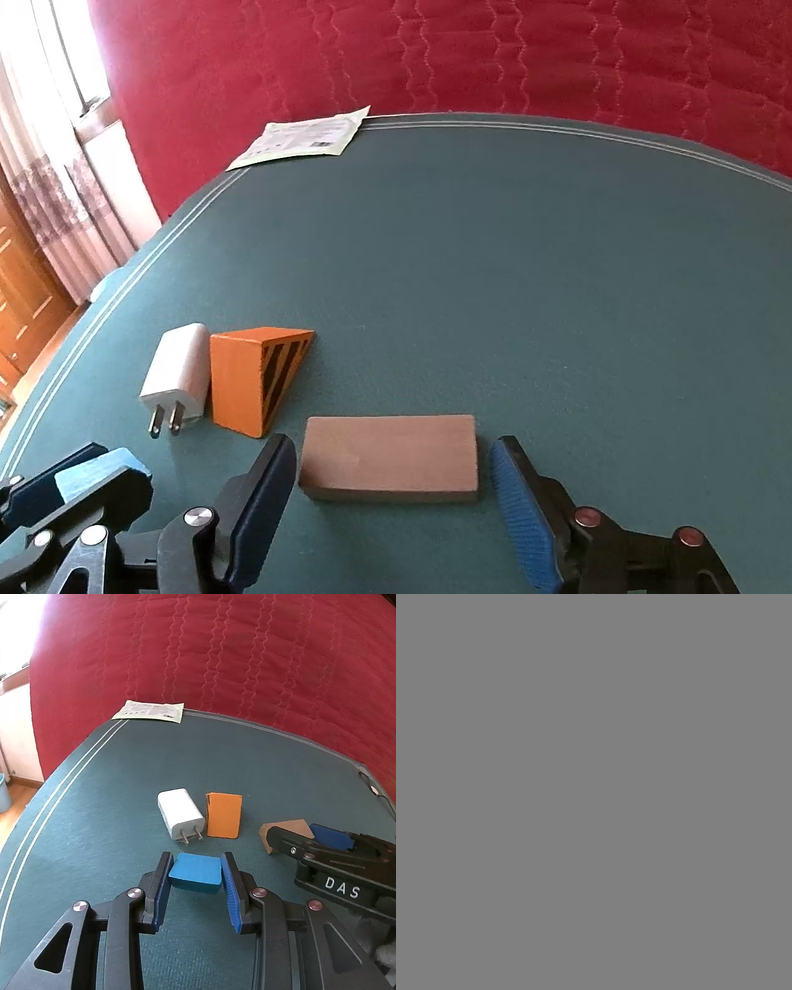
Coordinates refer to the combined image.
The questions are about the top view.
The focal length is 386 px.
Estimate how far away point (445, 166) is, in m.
0.264
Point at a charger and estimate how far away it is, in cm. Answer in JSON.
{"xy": [177, 377], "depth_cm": 14.9}
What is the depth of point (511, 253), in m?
0.190
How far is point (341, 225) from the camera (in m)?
0.236
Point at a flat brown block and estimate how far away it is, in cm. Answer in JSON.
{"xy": [390, 467], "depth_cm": 11.8}
